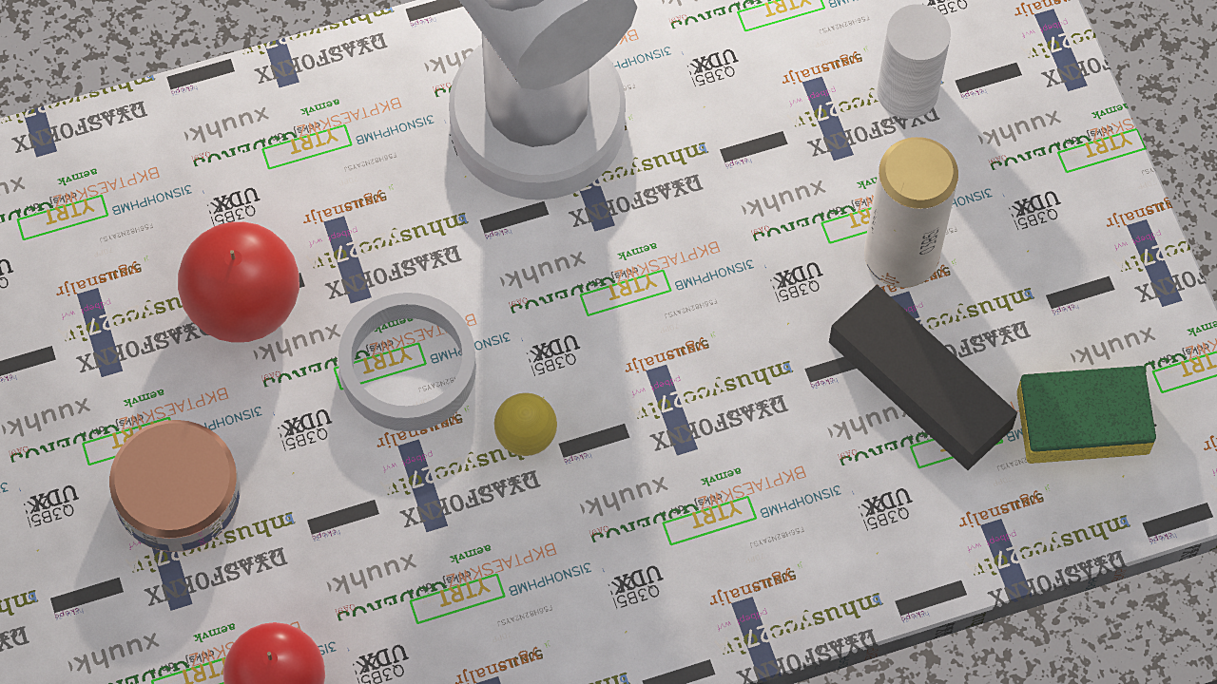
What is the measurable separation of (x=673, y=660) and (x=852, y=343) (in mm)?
252

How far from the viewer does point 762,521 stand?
2273mm

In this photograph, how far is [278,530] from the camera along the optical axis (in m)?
2.268

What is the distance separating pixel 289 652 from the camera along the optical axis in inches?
85.45

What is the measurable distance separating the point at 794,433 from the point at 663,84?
285 millimetres

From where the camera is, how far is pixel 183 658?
2.230 meters

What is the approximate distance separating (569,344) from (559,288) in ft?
0.142

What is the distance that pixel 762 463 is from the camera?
90.18 inches

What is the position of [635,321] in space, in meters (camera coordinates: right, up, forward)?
(0.019, 0.014, 2.333)

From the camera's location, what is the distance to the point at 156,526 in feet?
7.318

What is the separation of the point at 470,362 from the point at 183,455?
0.670 feet

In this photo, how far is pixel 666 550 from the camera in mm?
2264

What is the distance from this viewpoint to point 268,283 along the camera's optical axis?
2.267 m

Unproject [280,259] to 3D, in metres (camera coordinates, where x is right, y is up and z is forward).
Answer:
(-0.223, 0.056, 2.277)
